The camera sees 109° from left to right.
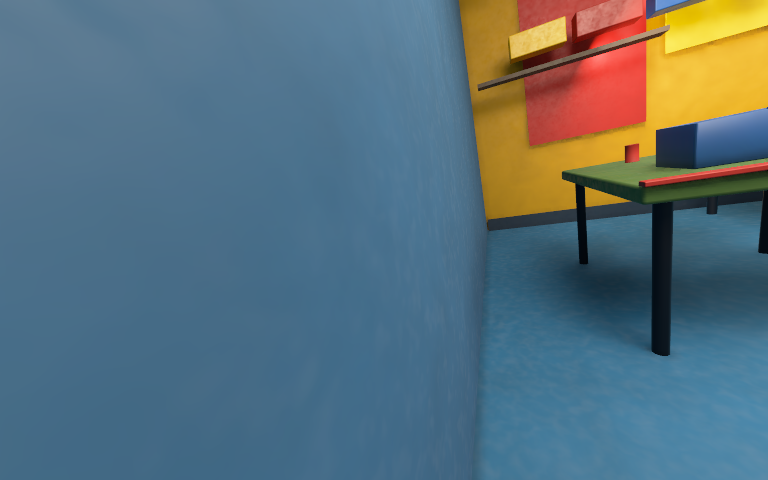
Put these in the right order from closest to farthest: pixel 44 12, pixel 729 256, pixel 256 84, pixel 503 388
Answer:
pixel 44 12, pixel 256 84, pixel 503 388, pixel 729 256

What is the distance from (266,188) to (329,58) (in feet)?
0.692

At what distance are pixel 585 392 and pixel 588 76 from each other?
3.353 meters

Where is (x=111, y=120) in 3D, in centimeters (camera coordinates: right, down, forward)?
(-13.1, -5.8, 13.2)

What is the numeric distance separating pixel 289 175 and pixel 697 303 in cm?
216.6

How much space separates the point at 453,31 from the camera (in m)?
2.051

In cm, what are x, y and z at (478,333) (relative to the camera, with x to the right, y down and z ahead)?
(50.6, 50.1, 146.8)

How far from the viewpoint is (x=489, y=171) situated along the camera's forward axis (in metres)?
3.612

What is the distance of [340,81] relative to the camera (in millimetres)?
347

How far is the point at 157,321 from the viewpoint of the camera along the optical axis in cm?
14.1

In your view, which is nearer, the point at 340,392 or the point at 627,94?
the point at 340,392

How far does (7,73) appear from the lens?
10.5 centimetres

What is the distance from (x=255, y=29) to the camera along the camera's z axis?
0.224 meters

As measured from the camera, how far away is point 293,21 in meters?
0.271

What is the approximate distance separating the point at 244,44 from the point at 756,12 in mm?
4519

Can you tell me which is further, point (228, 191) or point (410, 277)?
point (410, 277)

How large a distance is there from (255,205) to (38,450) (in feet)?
0.493

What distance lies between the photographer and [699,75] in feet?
8.892

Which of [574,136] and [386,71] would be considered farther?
[574,136]

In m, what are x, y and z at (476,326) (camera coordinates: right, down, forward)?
(0.479, 0.448, 1.417)

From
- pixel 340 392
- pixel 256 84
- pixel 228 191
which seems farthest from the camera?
pixel 340 392

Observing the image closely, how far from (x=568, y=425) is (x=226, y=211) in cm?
128.4

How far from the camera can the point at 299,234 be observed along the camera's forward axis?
0.809 feet
